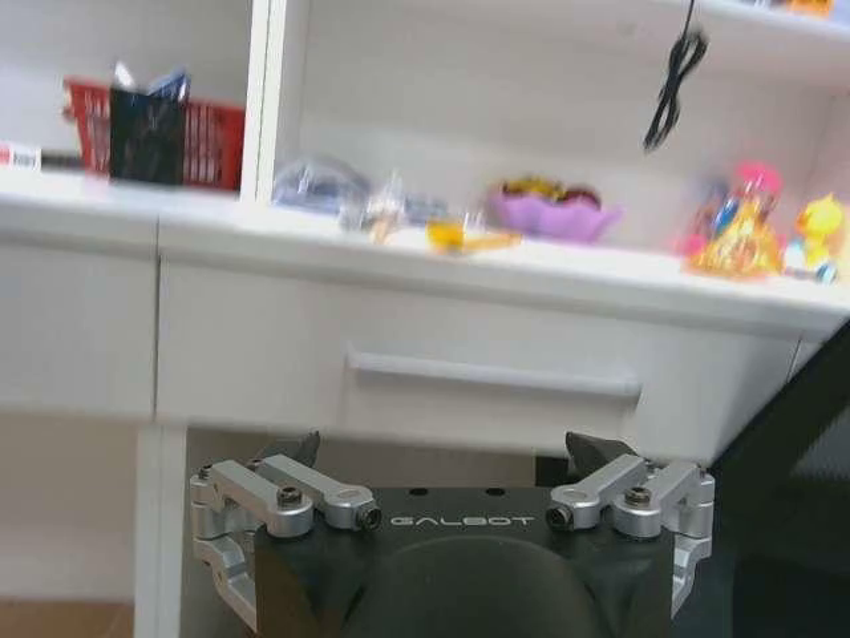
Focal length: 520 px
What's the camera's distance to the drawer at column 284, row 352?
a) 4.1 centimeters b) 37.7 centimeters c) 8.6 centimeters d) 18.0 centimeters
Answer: b
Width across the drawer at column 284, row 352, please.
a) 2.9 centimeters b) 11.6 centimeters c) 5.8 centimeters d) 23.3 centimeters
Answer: b
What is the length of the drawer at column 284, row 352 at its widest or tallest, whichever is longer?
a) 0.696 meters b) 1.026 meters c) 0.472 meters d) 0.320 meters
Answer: c
